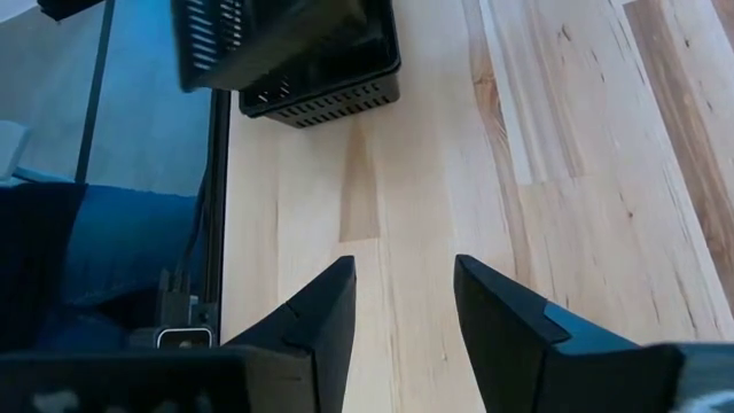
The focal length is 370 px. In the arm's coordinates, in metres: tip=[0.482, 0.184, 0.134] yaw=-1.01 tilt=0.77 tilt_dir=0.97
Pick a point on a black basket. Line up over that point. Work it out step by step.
Black basket: pixel (340, 82)
Spot straight below the gripper: (468, 304)
Offset right in the image ≈ -0.064 m
Offset up in the image ≈ 0.137 m
Image right, in the arm's axes = (cos(yaw), sin(yaw)) = (cos(-1.01), sin(-1.01)) = (0.532, -0.847)
Image up, in the arm's axes = (-sin(yaw), cos(yaw)) = (0.847, 0.532)
Move = offset right * image right + offset up * image up = -0.064 * (0.532, -0.847) + 0.137 * (0.847, 0.532) = (0.082, 0.127) m
Target = tip + move = (0.482, 0.184) + (0.082, 0.127) = (0.564, 0.311) m
Length of the move = sqrt(0.082^2 + 0.127^2) = 0.151 m
Already lined up (within 0.02 m)? 0.151 >= 0.02, so no
